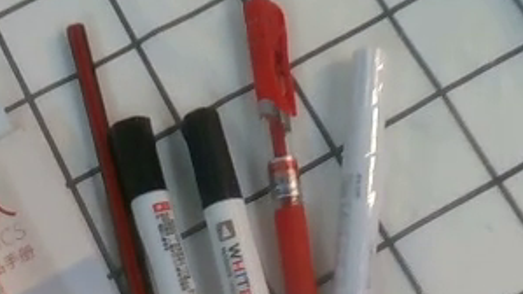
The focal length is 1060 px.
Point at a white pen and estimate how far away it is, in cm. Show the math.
Pixel: (230, 226)
Opposite edges: (219, 277), (261, 265)
Size in the image = √((261 − 219)² + (277 − 265)²) = 44 px
Actual size ≈ 1.6 cm
Distance = focal length × actual size / size in the image = 1060 × 1.6 / 44 = 38.5 cm
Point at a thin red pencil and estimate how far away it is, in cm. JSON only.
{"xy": [77, 35], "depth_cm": 42.6}
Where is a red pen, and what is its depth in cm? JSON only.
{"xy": [268, 42], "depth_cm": 41.5}
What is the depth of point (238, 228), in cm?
38.4
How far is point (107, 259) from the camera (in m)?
0.40
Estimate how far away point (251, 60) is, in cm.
41.6
